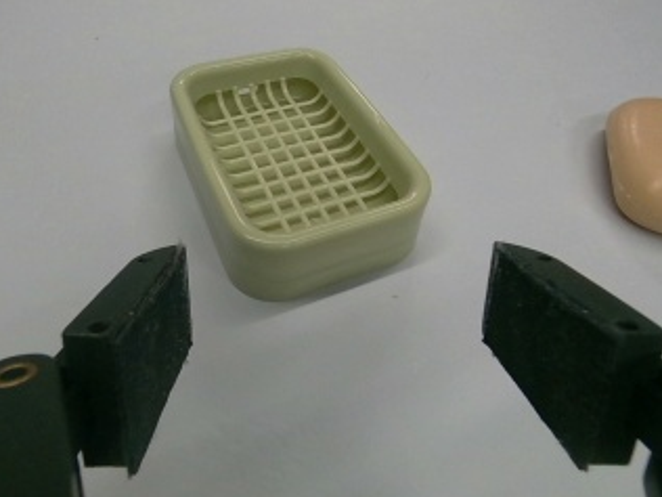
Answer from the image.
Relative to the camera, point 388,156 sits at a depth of 196 millimeters.
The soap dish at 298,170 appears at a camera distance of 199 millimeters.
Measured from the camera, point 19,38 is 271 millimeters away.
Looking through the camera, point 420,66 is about 295 millimeters away.
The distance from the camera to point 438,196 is 224 millimeters.
